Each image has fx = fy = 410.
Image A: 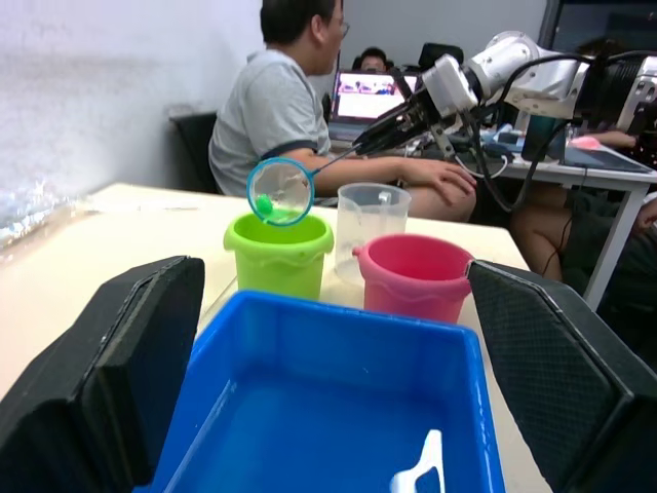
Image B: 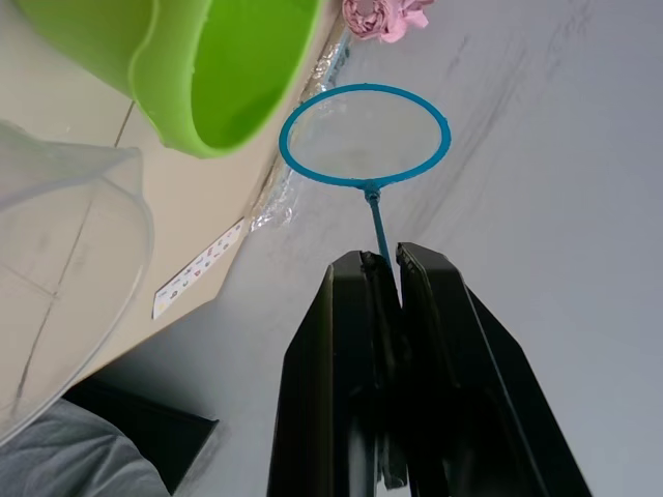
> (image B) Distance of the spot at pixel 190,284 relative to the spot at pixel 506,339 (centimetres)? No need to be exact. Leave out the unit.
64
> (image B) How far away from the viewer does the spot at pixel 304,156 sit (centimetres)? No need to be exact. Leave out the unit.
18
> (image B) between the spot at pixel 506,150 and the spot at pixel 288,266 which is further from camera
spot at pixel 288,266
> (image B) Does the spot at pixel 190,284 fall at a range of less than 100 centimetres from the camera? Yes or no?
Yes.
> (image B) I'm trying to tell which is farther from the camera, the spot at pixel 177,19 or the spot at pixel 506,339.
spot at pixel 177,19
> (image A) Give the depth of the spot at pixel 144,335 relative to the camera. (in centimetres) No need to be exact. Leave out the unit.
6
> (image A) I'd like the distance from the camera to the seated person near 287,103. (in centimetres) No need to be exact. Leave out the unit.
97
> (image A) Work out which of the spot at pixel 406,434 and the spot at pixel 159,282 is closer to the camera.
spot at pixel 159,282
